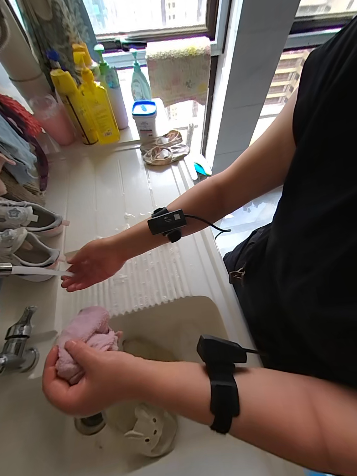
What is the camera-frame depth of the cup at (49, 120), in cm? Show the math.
Edges: (35, 96), (71, 144)
Real size across the view ≈ 22.2 cm
Size in the image = √((71 - 35)² + (144 - 96)²) = 60 px
Focal length ≈ 180 px
Depth = focal length × real size / size in the image = 180 × 22.2 / 60 = 66.6 cm
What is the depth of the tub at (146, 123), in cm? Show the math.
Edges: (144, 100), (143, 141)
Real size across the view ≈ 16.1 cm
Size in the image = √((144 - 143)² + (141 - 100)²) = 41 px
Depth = focal length × real size / size in the image = 180 × 16.1 / 41 = 70.7 cm
